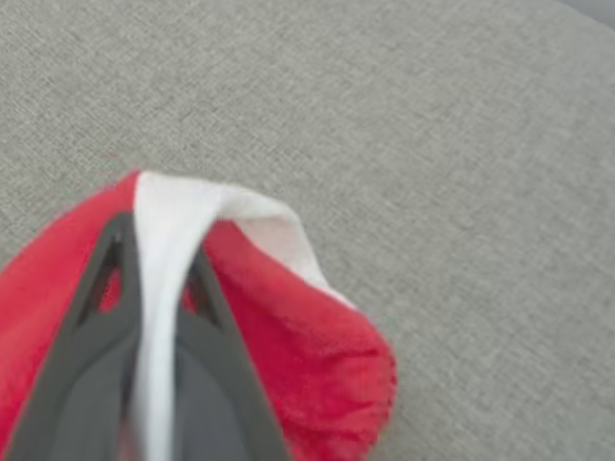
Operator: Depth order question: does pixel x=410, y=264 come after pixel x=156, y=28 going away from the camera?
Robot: nope
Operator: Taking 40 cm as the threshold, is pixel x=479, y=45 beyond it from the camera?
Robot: nope
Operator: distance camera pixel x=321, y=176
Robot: roughly 21.1 cm
